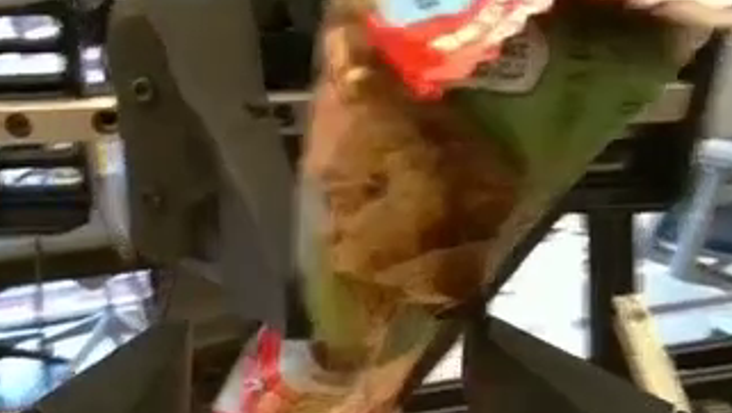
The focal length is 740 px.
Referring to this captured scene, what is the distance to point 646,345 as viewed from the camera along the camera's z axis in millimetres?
651

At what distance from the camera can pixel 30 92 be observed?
0.170 m

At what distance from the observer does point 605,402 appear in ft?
0.265

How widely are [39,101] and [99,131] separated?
0.053 ft

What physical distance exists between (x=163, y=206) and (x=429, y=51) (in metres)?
0.107

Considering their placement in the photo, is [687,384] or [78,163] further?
[687,384]

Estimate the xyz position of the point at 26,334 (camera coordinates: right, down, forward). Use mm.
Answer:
(-1352, 507, 2768)

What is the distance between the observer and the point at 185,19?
0.506ft

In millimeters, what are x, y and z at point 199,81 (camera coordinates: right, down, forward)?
(-34, -26, 149)

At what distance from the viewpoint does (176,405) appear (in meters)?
0.074

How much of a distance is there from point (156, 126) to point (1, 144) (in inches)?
1.62

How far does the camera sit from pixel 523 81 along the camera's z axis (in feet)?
0.264

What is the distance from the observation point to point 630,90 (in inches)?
3.24

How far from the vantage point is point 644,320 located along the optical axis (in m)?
0.664

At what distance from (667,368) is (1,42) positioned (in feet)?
1.993
